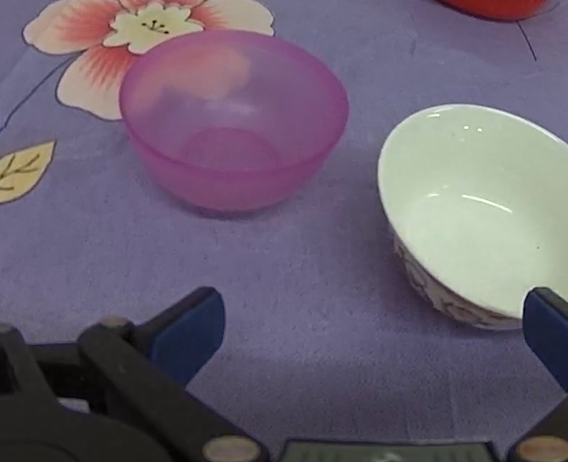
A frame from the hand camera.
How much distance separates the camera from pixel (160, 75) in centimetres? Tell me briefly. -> Pixel (160, 75) has a depth from the camera of 23.7 centimeters.
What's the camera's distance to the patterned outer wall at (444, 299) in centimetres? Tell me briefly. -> From the lens, the patterned outer wall at (444, 299) is about 18.7 centimeters away.
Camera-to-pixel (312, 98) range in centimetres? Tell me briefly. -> From the lens, pixel (312, 98) is about 24.5 centimeters away.
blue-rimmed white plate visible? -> No
